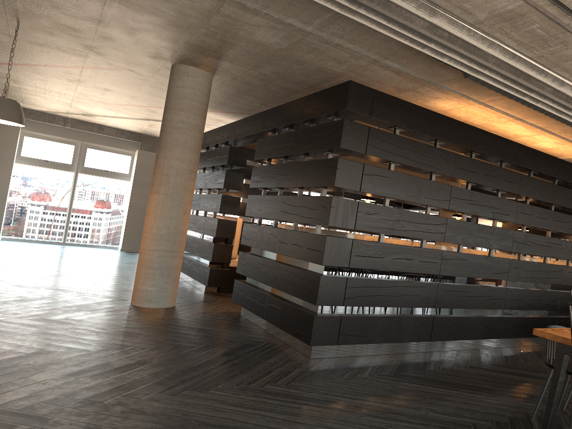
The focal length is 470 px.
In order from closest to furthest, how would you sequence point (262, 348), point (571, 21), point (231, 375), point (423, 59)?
1. point (571, 21)
2. point (231, 375)
3. point (423, 59)
4. point (262, 348)

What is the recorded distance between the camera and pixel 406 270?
503cm

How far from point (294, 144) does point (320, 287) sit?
1.87m

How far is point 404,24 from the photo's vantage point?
3.11m

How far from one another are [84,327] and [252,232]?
2.04m

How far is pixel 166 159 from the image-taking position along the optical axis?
671 cm

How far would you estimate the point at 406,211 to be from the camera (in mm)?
5000

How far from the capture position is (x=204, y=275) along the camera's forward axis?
8.21m

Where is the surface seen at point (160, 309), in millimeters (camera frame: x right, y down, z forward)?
(-1464, 1183, 6600)

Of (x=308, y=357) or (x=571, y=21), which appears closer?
(x=571, y=21)

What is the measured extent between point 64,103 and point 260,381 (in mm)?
9419

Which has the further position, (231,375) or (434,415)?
(231,375)

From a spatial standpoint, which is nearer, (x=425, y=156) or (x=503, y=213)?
(x=425, y=156)

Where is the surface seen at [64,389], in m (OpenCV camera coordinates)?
(-1.36, 1.14, 3.65)

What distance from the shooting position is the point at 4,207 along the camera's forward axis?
13183 millimetres

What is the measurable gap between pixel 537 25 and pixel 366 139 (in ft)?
6.44

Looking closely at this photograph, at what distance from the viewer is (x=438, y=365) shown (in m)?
4.69

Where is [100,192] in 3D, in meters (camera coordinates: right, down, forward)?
(-4.57, -0.57, 14.37)

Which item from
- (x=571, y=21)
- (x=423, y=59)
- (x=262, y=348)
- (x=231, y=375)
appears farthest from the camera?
(x=262, y=348)

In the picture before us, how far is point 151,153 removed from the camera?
14.2 m

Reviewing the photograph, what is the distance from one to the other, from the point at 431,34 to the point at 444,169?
7.54ft

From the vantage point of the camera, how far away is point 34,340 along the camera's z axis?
4.80 metres

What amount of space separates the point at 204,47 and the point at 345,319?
3452 mm
